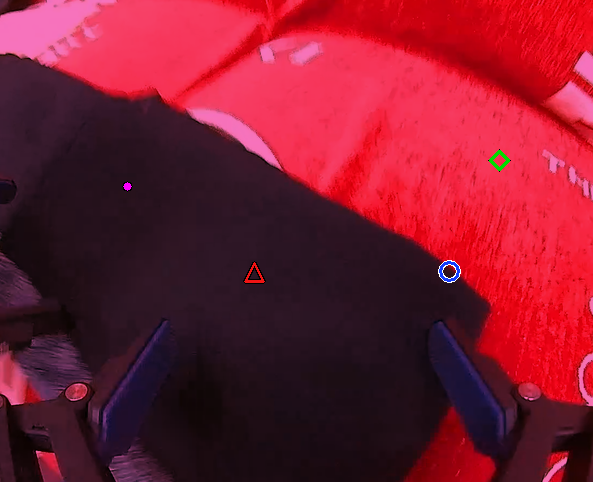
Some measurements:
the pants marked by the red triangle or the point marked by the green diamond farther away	point marked by the green diamond
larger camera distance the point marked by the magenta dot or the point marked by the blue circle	point marked by the magenta dot
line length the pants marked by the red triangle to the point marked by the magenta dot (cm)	8.8
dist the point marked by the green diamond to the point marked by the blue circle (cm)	15.7
